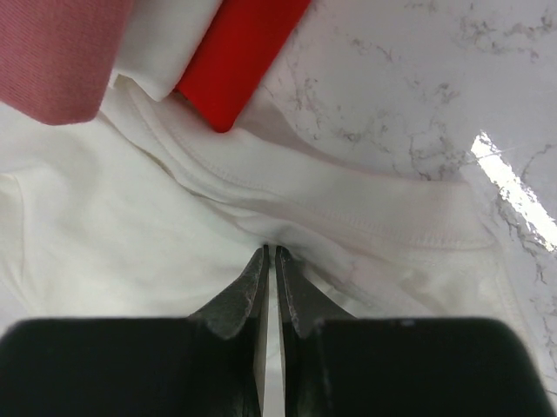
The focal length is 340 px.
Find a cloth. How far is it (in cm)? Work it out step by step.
Position in the image: (248, 32)
Endpoints: (207, 30), (268, 68)
Apparent size = √((268 - 207)² + (68 - 30)²) = 72 px
Actual size ≈ 2.5 cm
Depth = focal length × actual size / apparent size = 340 × 2.5 / 72 = 11.8 cm
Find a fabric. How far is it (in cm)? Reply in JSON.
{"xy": [58, 43], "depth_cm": 7.2}
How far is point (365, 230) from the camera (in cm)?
13.5
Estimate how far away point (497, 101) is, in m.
0.11
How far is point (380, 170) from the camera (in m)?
0.13
